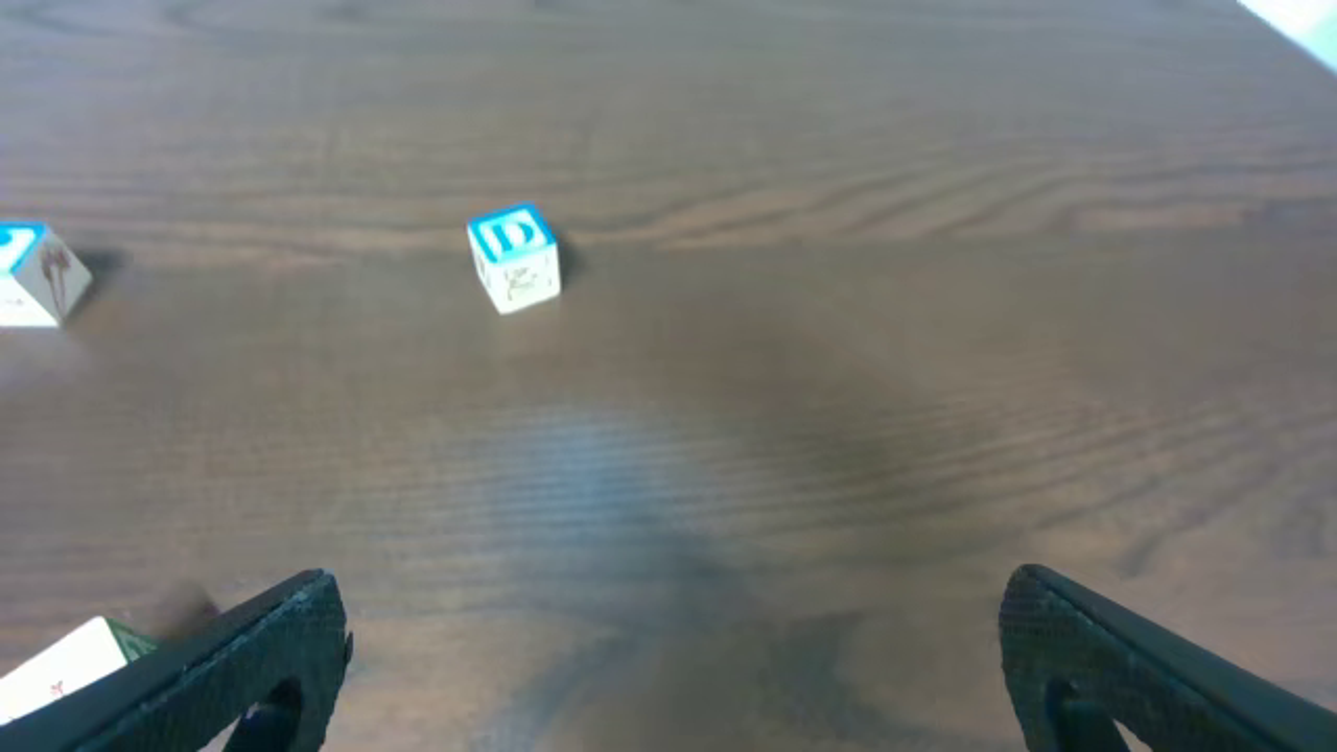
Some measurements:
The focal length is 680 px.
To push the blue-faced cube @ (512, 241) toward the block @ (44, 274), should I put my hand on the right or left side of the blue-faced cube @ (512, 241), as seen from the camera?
Right.
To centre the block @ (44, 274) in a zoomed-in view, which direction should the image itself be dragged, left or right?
Right.
